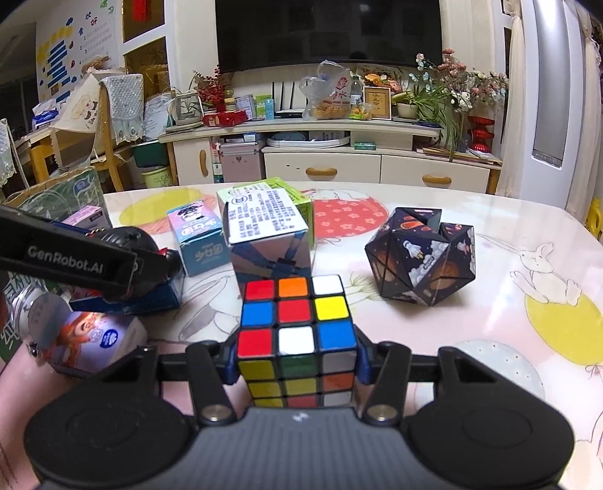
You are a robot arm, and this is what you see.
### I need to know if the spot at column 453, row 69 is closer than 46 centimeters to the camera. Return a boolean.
False

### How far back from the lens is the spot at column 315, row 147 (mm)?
1171 millimeters

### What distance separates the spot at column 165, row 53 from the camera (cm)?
122.3 centimeters

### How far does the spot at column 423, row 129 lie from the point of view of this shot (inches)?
40.8 inches

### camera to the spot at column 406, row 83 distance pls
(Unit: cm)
114.1 centimeters

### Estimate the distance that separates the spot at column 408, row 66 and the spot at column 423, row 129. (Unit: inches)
15.7 inches

